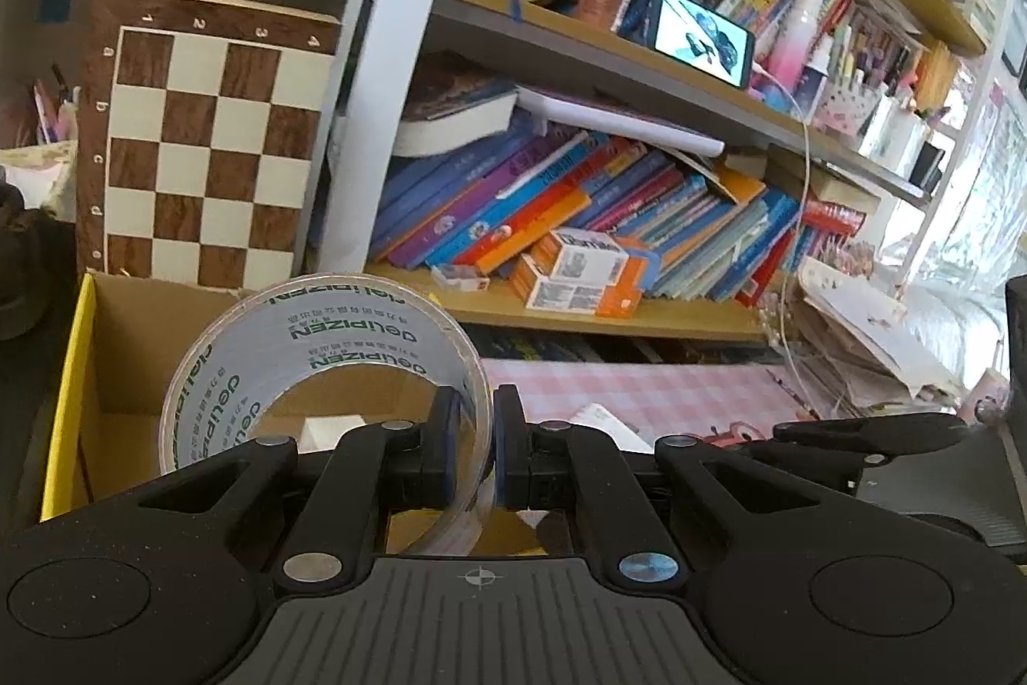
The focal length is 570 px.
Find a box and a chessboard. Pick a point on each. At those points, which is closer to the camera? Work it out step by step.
Box: pixel (564, 254), depth ≈ 58.1 cm
Chessboard: pixel (206, 102), depth ≈ 28.5 cm
Depths: 28.5 < 58.1
Closer to the camera: chessboard
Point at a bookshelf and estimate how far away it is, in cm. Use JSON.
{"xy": [496, 307], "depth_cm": 58.9}
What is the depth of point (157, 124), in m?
0.280
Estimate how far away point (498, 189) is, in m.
0.589
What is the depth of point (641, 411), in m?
0.569
